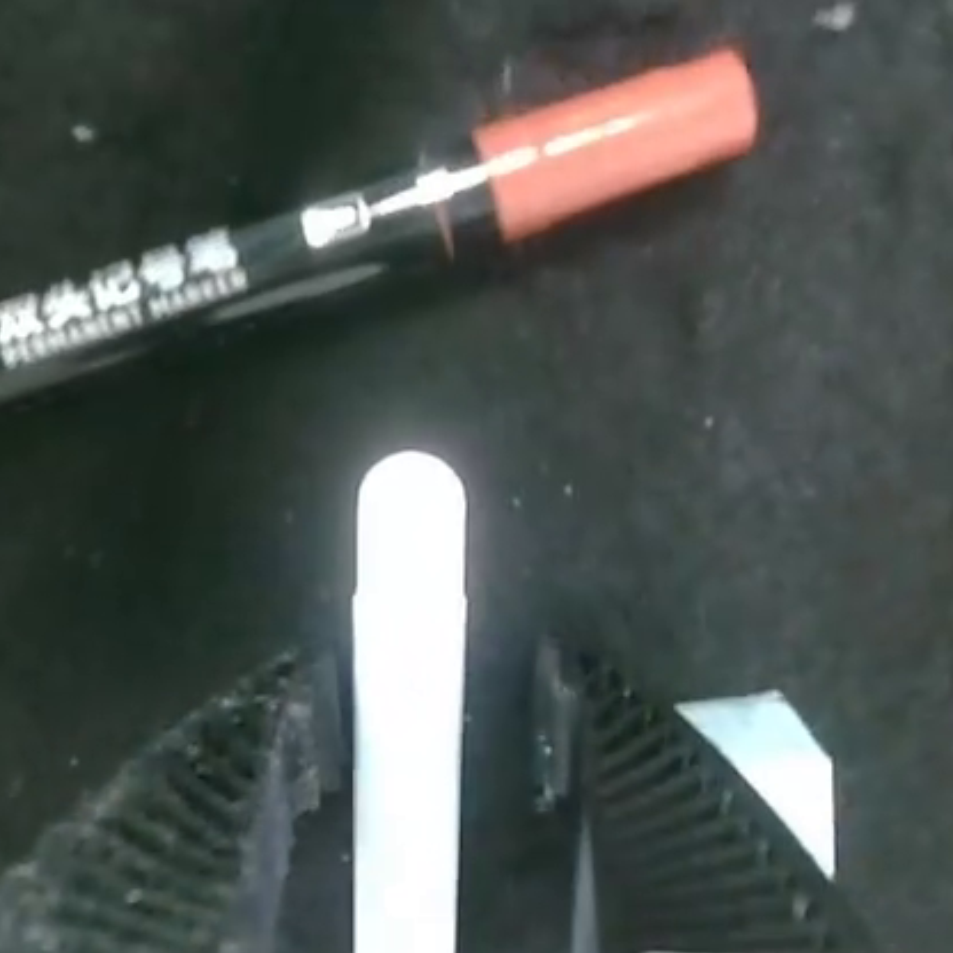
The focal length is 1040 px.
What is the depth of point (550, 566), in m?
0.119
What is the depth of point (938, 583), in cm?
12.1
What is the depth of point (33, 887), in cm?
8.9
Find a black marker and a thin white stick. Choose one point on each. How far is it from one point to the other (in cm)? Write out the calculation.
Black marker: at (266, 264), depth: about 10.0 cm
Thin white stick: at (408, 596), depth: about 11.5 cm
Gap across the image: about 3.5 cm
Depth gap = 11.5 - 10.0 = 1.5 cm
Total distance = sqrt(gap across the image^2 + depth gap^2) = sqrt(3.5^2 + 1.5^2) = 3.8 cm
